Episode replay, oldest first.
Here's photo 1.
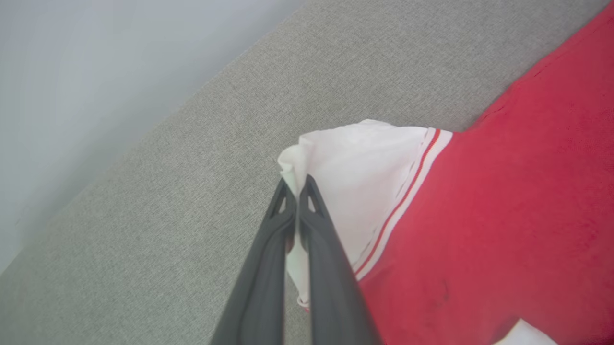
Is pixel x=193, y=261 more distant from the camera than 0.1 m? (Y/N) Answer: Y
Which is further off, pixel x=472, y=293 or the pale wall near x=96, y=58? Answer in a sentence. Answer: As for pixel x=472, y=293 and the pale wall near x=96, y=58, the farther away is the pale wall near x=96, y=58.
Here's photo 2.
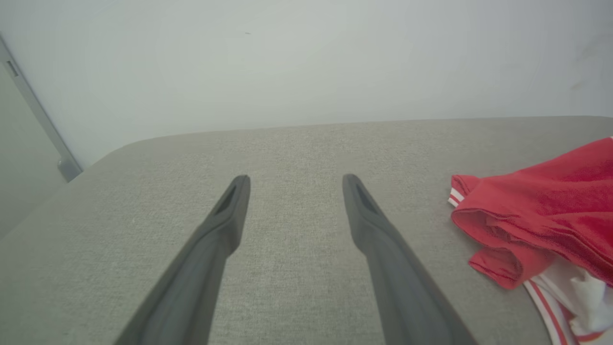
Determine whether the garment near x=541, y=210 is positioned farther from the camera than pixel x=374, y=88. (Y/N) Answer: N
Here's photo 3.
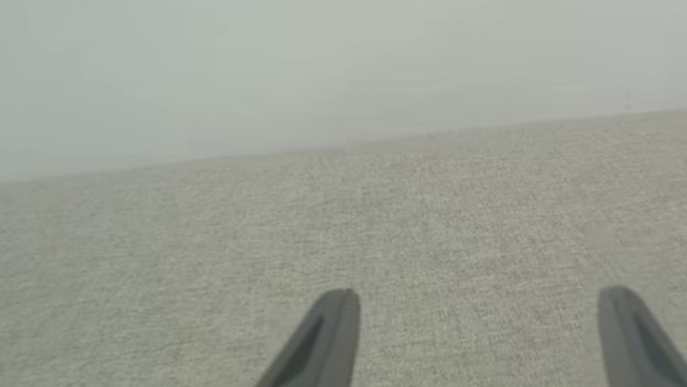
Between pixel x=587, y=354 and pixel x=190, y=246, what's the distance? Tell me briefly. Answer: Going straight from pixel x=587, y=354 to pixel x=190, y=246 covers 0.170 m.
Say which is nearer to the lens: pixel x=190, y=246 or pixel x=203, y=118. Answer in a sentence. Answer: Of pixel x=190, y=246 and pixel x=203, y=118, the one in front from the camera's view is pixel x=190, y=246.
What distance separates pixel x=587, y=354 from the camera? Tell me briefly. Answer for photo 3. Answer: The depth of pixel x=587, y=354 is 0.171 m.
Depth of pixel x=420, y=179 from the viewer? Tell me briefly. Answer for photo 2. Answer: Pixel x=420, y=179 sits 0.288 m from the camera.
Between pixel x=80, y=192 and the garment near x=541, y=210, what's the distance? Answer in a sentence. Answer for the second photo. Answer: A string stretched from pixel x=80, y=192 to the garment near x=541, y=210 would measure 0.544 m.
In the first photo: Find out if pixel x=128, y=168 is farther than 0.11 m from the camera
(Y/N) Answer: Y
